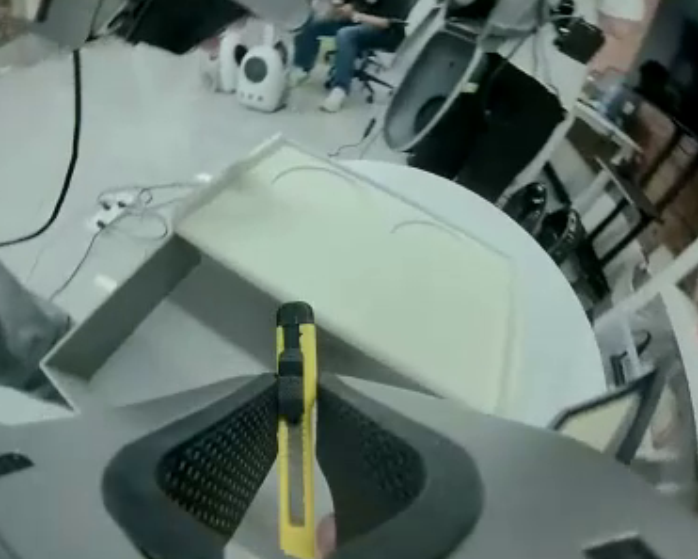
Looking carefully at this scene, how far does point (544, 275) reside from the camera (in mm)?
379

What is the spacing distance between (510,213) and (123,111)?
2463 mm

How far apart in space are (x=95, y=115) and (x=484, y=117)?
2.331 meters

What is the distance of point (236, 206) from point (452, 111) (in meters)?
0.806

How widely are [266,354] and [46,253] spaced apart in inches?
54.43

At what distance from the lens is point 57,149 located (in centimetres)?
106.5

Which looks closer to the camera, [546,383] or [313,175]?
[313,175]

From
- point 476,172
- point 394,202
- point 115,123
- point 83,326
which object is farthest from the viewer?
point 115,123

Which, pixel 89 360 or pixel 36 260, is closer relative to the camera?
pixel 89 360

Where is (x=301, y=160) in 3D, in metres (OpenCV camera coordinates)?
(-0.040, -0.106, 0.236)

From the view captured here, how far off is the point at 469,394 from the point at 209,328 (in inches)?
7.40

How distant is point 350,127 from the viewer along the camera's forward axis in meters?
1.794

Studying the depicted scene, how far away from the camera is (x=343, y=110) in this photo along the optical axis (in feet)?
6.289

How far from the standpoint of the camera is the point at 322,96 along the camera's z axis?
197.9cm

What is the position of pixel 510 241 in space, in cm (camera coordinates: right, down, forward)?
(24.0, -5.1, 39.9)

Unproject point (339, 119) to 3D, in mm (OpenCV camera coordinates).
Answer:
(-40, -1129, 1823)

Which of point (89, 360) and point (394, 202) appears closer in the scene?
point (89, 360)

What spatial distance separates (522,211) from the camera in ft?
3.985

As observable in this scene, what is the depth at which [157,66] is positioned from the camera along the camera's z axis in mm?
1784

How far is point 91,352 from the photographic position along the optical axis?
5.83 inches

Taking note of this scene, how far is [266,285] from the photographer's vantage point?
0.572 ft

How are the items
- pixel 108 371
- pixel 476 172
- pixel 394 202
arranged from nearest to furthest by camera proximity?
pixel 108 371, pixel 394 202, pixel 476 172
